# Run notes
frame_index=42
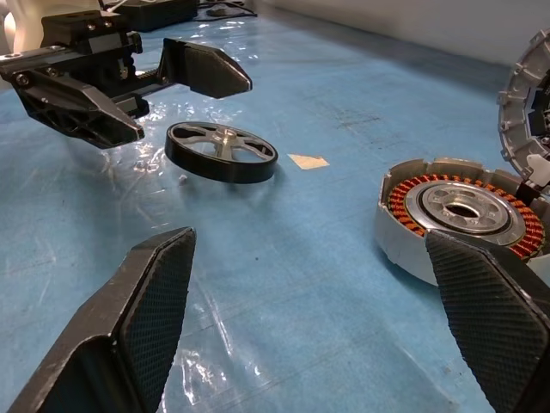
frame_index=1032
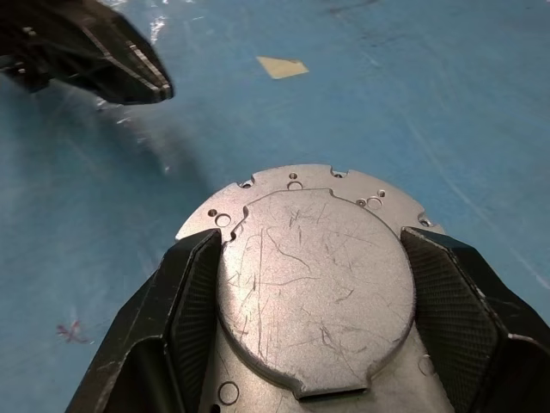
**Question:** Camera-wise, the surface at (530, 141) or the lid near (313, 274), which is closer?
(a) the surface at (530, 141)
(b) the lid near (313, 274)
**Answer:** (b) the lid near (313, 274)

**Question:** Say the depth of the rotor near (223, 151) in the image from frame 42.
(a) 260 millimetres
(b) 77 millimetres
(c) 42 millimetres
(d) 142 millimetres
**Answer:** (a) 260 millimetres

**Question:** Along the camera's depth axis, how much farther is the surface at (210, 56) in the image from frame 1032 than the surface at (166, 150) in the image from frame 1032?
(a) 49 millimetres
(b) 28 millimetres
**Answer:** (a) 49 millimetres

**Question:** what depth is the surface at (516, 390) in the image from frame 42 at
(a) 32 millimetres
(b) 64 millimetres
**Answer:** (b) 64 millimetres

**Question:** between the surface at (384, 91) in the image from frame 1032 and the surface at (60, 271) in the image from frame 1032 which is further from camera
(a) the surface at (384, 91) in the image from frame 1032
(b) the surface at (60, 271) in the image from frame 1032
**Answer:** (a) the surface at (384, 91) in the image from frame 1032

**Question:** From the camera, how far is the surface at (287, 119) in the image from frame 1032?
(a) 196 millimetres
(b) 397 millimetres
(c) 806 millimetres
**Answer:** (a) 196 millimetres

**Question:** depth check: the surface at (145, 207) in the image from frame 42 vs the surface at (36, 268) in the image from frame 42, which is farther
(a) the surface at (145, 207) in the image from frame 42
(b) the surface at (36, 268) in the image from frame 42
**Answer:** (a) the surface at (145, 207) in the image from frame 42

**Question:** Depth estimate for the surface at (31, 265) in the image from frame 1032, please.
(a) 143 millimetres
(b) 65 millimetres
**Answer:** (a) 143 millimetres

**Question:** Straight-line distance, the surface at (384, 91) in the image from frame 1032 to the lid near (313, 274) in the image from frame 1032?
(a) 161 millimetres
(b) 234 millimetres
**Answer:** (a) 161 millimetres

